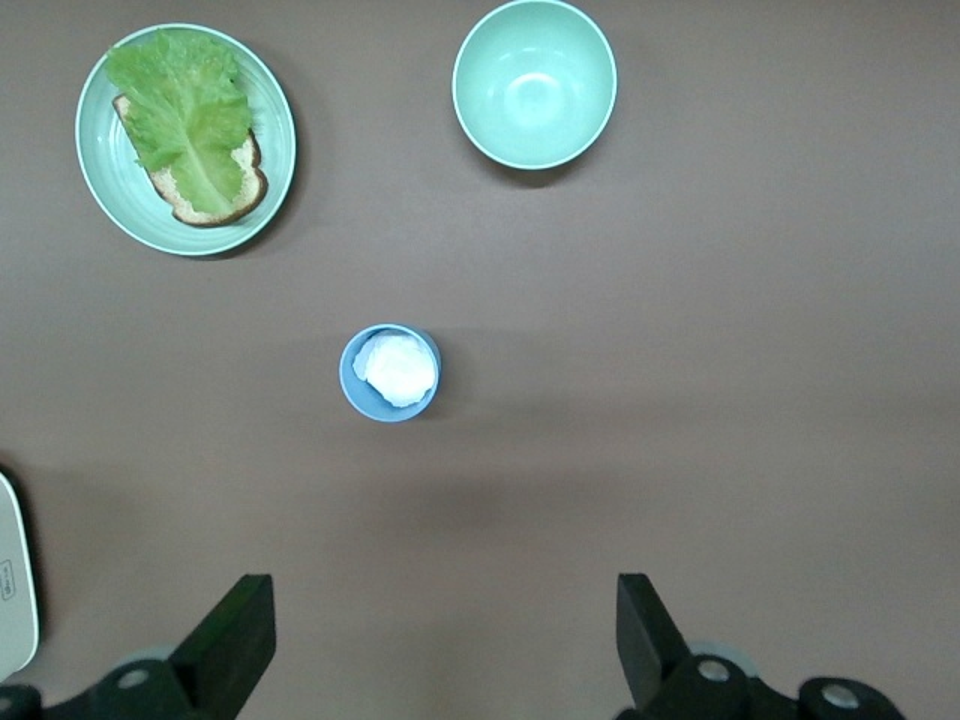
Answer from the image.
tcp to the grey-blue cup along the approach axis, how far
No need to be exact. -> 14 inches
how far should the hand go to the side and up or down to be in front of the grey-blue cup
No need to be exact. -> 4 inches left, 0 inches up
